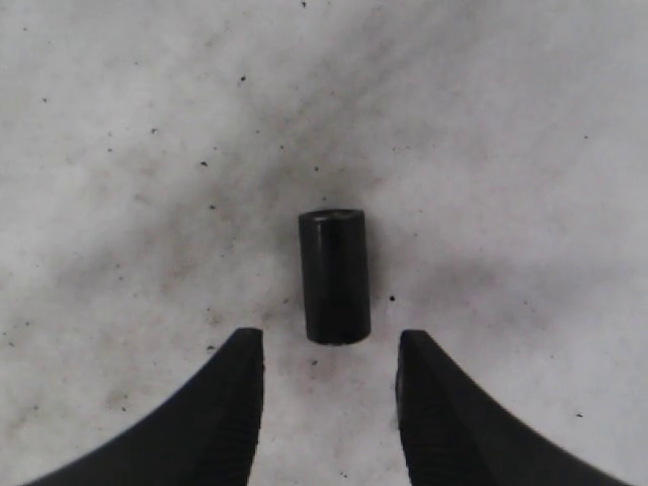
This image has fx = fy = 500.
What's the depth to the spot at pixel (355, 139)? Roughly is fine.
Approximately 14 centimeters
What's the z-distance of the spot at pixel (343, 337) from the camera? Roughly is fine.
Approximately 13 centimeters
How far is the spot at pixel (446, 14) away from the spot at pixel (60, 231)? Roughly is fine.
Approximately 12 centimeters
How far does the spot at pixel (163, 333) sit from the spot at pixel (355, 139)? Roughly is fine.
Approximately 8 centimeters
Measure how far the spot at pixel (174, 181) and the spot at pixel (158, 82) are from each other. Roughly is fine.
Approximately 3 centimeters
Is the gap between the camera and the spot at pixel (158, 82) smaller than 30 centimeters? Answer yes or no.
Yes
